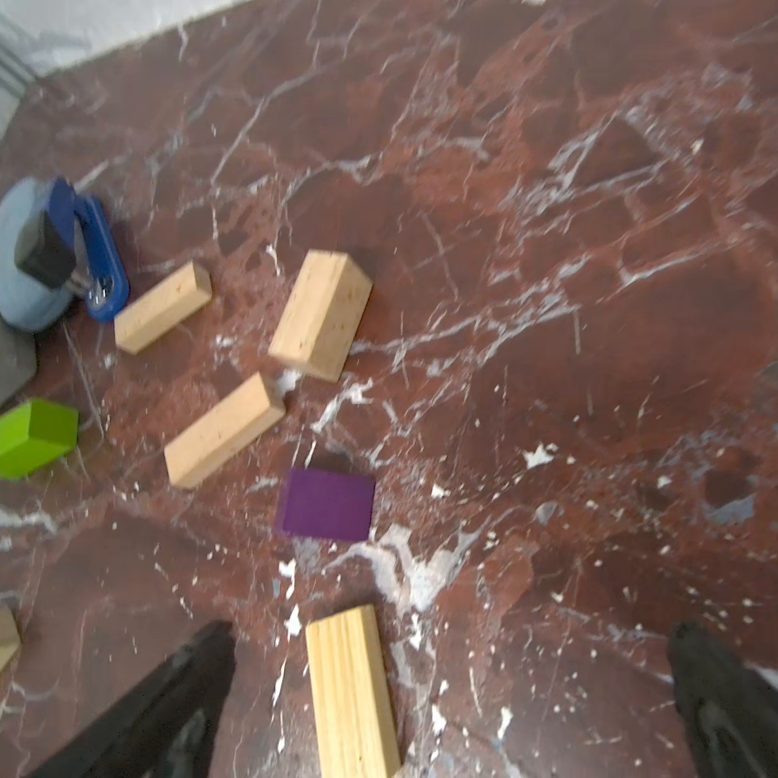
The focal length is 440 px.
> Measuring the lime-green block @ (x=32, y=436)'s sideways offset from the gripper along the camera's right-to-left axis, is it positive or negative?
positive
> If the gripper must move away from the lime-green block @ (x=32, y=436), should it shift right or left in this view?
right
